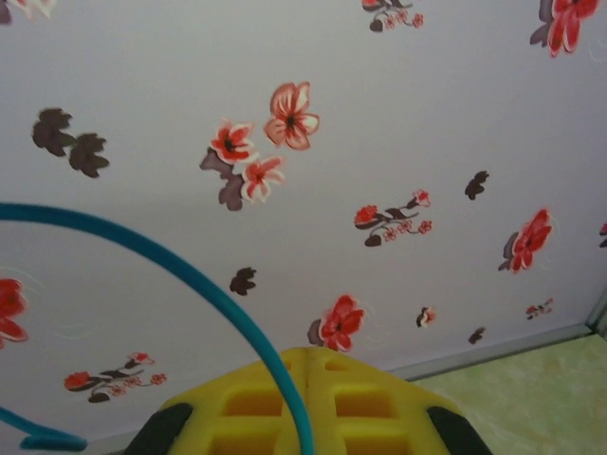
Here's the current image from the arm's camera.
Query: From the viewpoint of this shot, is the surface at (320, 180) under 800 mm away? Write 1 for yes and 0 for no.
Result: 1
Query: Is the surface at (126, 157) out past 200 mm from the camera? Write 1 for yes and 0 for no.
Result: 1
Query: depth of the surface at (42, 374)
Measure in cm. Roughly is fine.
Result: 43 cm
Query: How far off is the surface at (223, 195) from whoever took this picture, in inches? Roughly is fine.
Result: 16 in
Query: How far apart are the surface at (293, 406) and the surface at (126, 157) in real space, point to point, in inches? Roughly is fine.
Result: 13 in
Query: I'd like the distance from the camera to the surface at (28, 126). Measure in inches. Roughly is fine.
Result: 12 in
